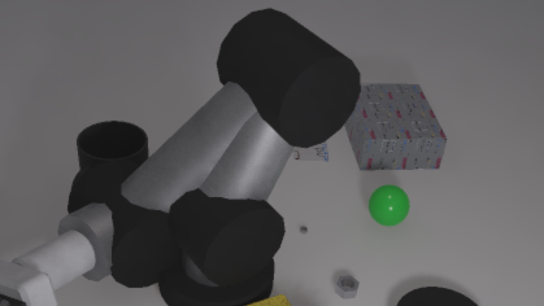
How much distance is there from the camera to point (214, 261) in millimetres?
762

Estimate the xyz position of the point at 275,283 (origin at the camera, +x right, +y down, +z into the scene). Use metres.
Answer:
(0.005, 0.160, 0.883)

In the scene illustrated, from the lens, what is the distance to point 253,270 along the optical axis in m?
0.812

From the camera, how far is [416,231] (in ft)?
3.211

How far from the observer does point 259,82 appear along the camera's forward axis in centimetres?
72.0

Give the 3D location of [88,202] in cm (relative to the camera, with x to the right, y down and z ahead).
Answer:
(-20.4, 5.7, 82.8)

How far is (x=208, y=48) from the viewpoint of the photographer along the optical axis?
1.350 meters

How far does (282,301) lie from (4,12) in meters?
0.883

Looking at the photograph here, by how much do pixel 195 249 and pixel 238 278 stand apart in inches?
2.68

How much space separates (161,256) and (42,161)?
1.023ft

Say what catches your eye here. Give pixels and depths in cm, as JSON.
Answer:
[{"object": "ball", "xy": [388, 205], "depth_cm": 94.8}]

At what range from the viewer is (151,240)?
0.805 metres

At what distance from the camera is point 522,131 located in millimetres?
1204

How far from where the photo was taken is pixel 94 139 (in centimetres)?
97.1
